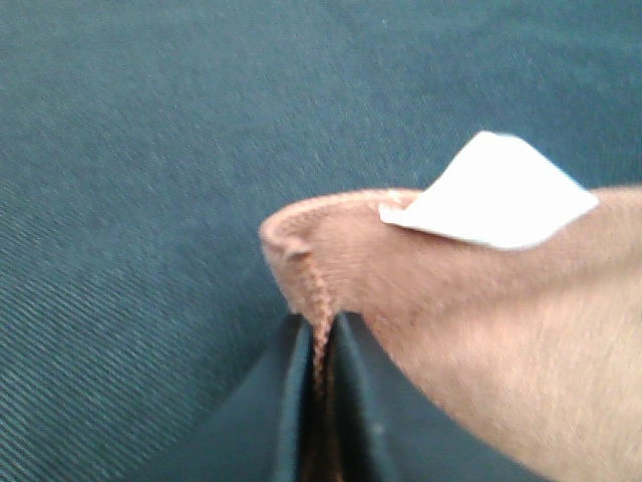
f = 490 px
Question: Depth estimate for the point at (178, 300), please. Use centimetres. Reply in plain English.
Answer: The point at (178, 300) is at a depth of 17.2 centimetres.

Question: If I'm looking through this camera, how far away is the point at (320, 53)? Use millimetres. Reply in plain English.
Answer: The distance from the camera to the point at (320, 53) is 262 millimetres.

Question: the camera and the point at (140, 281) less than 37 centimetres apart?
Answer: Yes

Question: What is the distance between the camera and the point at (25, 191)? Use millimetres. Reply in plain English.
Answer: The distance between the lens and the point at (25, 191) is 206 millimetres.

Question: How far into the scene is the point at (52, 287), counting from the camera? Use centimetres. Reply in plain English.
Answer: In camera coordinates, the point at (52, 287) has a depth of 17.7 centimetres.

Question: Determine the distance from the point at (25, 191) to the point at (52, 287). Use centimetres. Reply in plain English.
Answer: The point at (25, 191) and the point at (52, 287) are 5.3 centimetres apart.

